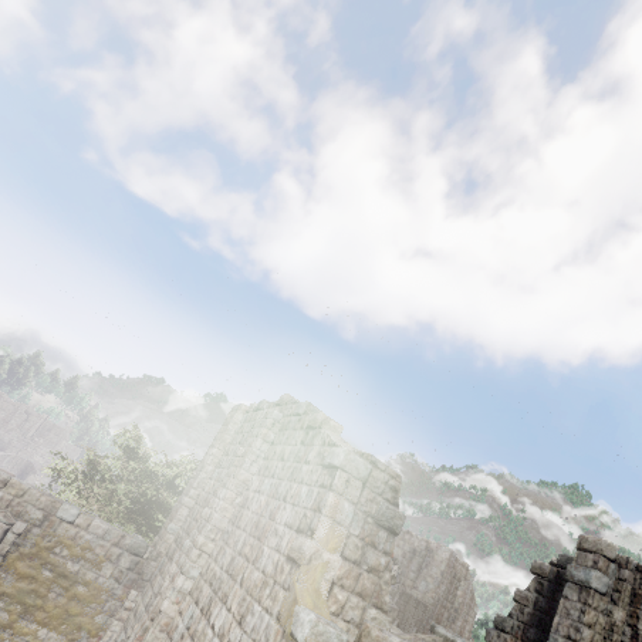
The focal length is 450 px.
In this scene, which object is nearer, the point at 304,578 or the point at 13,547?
the point at 304,578

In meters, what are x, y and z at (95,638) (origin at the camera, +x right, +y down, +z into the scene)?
(-7.38, 10.66, 14.67)

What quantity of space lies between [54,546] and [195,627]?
7695 millimetres

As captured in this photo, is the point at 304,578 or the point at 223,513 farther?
the point at 223,513

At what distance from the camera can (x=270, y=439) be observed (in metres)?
13.4

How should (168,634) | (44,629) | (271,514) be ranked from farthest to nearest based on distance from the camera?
(44,629)
(168,634)
(271,514)

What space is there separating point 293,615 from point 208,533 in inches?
228

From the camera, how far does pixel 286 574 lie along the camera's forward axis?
26.6ft

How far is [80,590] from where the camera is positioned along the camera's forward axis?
14.8 meters

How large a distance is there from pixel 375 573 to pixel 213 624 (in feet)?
11.8

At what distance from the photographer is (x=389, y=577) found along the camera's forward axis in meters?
9.03

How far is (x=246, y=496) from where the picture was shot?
40.6 ft

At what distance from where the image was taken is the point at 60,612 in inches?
569

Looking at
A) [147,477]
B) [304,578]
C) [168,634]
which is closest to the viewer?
[304,578]

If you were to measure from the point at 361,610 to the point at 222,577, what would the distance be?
3.59 meters

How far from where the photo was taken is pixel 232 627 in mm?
8547

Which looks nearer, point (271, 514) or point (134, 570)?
point (271, 514)

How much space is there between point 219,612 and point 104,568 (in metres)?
8.18

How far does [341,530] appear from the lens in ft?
27.6

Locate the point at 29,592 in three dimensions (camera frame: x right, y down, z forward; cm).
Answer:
(-918, 879, 1427)

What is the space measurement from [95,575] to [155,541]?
2.16 metres

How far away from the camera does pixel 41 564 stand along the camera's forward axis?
47.9 feet

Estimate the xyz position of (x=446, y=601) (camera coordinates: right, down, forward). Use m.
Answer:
(8.10, 18.33, 27.51)
